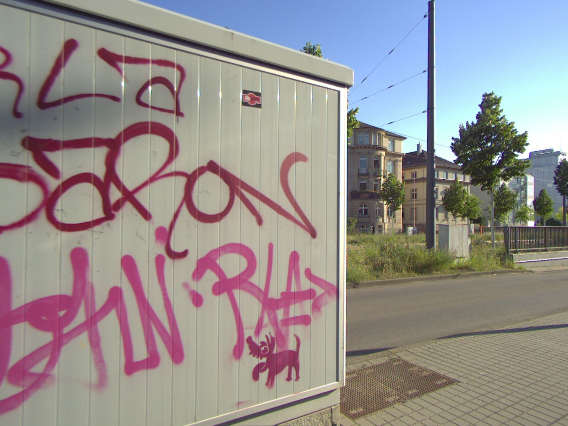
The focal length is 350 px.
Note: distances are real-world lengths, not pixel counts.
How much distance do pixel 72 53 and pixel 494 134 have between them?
17.3m

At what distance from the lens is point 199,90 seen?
1.31 meters

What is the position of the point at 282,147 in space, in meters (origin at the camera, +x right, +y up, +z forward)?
(-0.01, 0.30, 1.66)

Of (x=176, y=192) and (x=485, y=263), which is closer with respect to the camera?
(x=176, y=192)

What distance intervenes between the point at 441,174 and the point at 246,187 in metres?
73.8

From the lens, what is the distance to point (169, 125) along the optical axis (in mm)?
1299

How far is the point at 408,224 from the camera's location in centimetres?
5707

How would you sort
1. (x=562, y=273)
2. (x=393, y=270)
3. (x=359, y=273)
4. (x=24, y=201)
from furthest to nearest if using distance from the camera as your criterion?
(x=562, y=273), (x=393, y=270), (x=359, y=273), (x=24, y=201)

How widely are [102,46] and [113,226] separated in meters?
0.62

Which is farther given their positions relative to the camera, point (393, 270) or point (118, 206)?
point (393, 270)

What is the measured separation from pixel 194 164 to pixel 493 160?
56.3 ft

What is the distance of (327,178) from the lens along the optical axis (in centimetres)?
187

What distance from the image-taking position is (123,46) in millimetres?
1216

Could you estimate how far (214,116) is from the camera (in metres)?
1.37

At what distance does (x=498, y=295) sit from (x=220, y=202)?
785 cm

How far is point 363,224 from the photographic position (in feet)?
181

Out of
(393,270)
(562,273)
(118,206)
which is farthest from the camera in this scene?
(562,273)

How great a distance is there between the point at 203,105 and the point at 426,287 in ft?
25.6

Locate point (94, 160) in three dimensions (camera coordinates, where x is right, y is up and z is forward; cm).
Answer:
(-62, 17, 114)

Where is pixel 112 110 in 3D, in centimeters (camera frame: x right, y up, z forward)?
(-63, 36, 126)

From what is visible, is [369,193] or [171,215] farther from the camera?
[369,193]

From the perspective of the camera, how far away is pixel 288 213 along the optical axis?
168 centimetres

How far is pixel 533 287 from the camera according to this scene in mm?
8655
